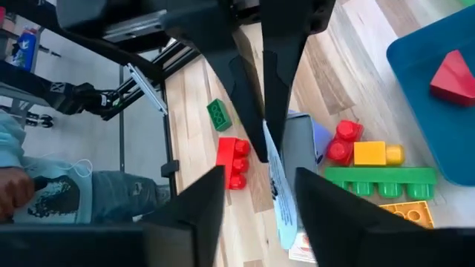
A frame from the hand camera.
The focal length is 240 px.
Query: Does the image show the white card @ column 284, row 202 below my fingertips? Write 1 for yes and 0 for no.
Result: 1.
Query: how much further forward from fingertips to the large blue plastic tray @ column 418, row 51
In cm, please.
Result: 24.2cm in the pointing direction.
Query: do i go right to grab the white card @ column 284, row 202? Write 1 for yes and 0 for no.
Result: 1
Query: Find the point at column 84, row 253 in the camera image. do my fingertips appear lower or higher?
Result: The fingertips are higher in the camera image.
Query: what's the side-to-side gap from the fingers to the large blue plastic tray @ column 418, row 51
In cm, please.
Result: It comes to 23.0cm to the right.
